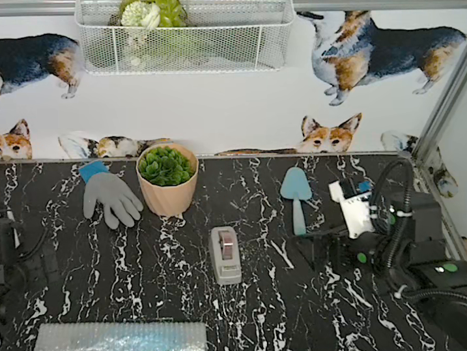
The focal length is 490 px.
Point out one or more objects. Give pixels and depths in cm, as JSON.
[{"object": "beige pot green plant", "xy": [167, 176], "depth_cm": 104.9}, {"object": "green fern in basket", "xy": [157, 1], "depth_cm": 83.6}]
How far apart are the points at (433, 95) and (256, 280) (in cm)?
61.5
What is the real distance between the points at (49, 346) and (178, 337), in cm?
22.5
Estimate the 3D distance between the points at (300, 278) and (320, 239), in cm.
30.5
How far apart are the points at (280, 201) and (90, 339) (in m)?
0.553
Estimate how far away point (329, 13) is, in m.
1.005
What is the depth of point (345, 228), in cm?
74.2
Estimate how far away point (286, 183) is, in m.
1.176
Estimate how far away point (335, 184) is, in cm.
75.4
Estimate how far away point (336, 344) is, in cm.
92.2
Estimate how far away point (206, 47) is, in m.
0.890
